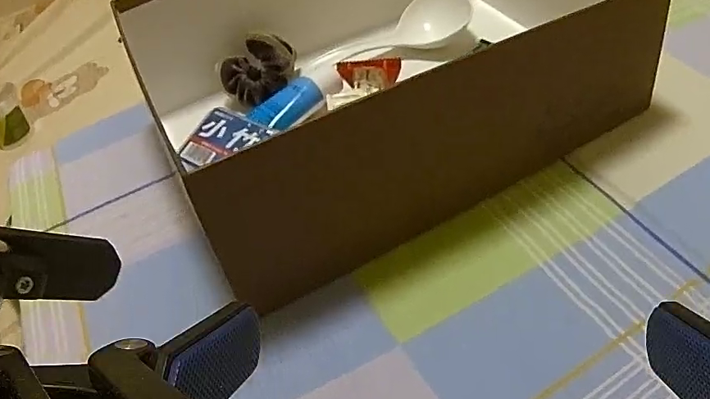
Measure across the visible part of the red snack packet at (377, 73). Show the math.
Actual span ≈ 4.7 cm
Endpoints: (341, 77), (399, 72)
Span in pixels = √((399 − 341)² + (77 − 72)²) = 58 px
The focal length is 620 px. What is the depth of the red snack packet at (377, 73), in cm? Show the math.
Depth = focal length × actual span ÷ span in pixels = 620 × 4.7 ÷ 58 = 50.2 cm
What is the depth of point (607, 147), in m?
0.435
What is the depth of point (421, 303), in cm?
34.0
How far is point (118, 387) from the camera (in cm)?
7.4
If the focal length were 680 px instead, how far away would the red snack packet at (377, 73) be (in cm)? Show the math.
Depth = focal length × actual span ÷ span in pixels = 680 × 4.7 ÷ 58 = 55.1 cm
